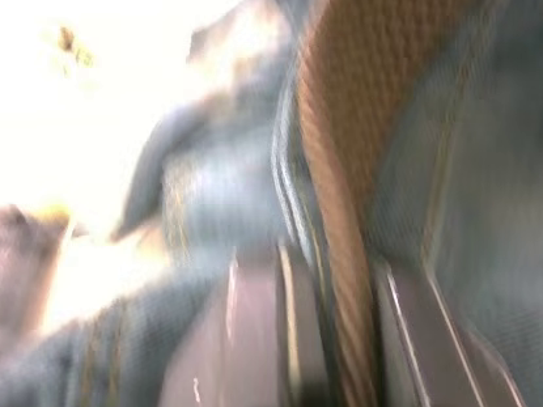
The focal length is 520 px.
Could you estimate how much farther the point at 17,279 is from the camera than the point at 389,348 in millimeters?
365

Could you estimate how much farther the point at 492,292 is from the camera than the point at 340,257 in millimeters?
21

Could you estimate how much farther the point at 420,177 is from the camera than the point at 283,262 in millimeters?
37

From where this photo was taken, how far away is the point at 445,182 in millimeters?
110

